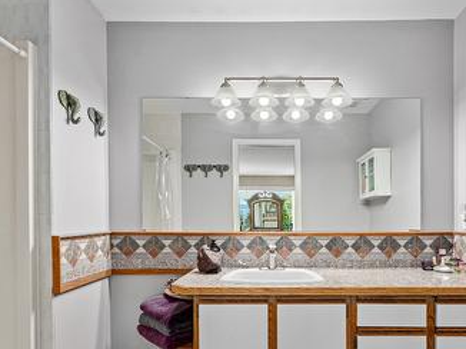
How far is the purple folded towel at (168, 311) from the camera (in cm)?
239.6
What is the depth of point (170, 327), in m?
2.386
